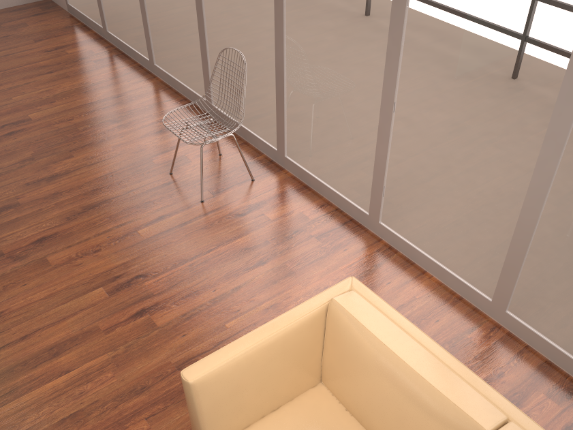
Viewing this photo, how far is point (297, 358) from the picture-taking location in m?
2.44

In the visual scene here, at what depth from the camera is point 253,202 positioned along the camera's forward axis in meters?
4.34

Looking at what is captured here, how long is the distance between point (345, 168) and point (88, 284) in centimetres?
180

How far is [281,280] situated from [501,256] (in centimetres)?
130

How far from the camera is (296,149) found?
4.44 meters

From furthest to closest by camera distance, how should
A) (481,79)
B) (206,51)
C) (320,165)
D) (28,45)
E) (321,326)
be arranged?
(28,45)
(206,51)
(320,165)
(481,79)
(321,326)

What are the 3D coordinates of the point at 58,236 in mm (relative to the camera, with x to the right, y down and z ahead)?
(-1514, 148, 4043)

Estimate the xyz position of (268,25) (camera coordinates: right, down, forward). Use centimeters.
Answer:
(-12, -126, 417)

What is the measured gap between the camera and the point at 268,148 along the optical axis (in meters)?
4.75

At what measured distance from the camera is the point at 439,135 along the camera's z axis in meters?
3.26

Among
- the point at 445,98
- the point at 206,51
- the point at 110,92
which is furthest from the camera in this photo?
the point at 110,92

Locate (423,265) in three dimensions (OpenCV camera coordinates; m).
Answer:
(0.86, 0.32, 3.74)

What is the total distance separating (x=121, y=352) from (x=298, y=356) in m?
1.26

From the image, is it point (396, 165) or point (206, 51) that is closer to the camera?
point (396, 165)

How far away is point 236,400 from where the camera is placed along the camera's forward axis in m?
2.31

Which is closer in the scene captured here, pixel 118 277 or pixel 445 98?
pixel 445 98

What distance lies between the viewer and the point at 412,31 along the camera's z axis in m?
3.16

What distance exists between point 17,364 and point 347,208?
2276mm

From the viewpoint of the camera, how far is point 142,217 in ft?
13.8

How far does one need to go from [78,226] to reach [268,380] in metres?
2.28

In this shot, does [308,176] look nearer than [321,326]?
No

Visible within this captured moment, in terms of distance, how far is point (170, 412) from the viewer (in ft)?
9.63

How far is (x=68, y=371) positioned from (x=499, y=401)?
2205mm
